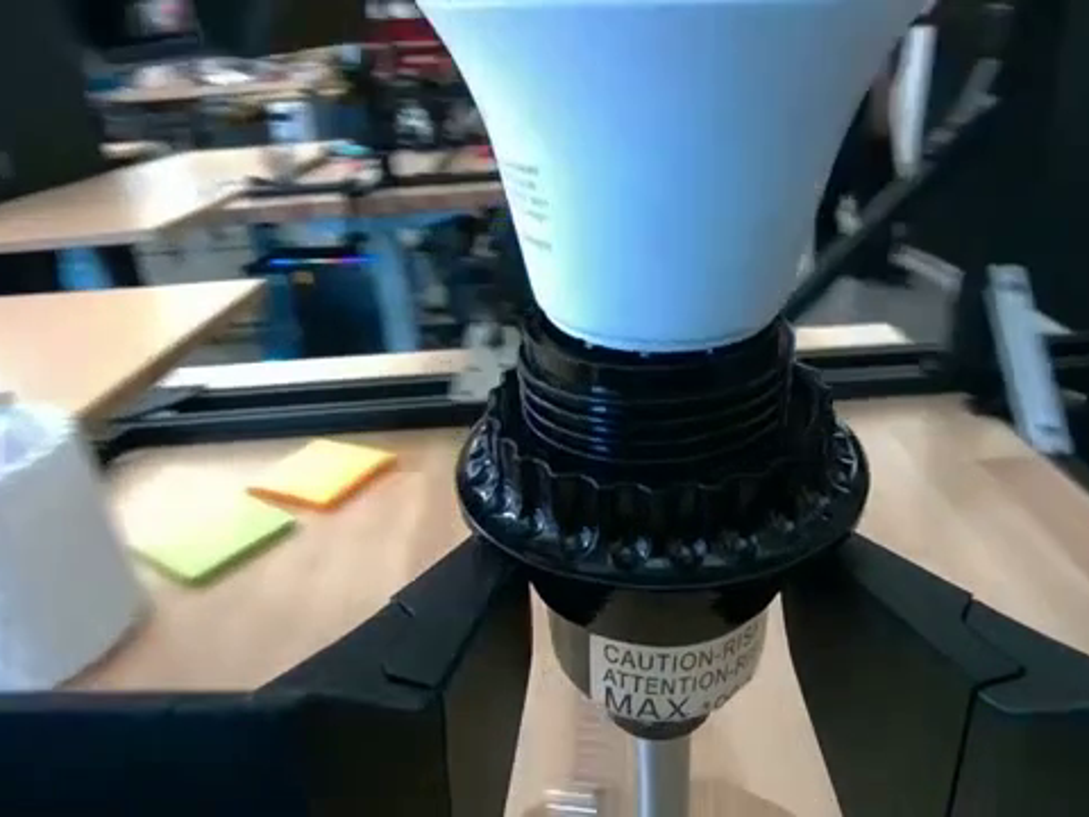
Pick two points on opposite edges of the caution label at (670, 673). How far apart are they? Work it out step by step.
Actual span ≈ 2.3 cm
Opposite edges: (589, 685), (756, 662)
Span in the image = sqrt((756 - 589)^2 + (685 - 662)^2) = 169 px
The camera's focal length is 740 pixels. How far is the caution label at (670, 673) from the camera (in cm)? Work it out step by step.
Distance = focal length * actual span / span in the image = 740 * 2.3 / 169 = 10.1 cm
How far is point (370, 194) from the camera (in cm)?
201.5
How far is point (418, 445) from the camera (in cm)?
60.0
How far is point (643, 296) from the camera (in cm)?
7.5
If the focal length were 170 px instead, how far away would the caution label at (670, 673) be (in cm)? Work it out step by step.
Distance = focal length * actual span / span in the image = 170 * 2.3 / 169 = 2.3 cm
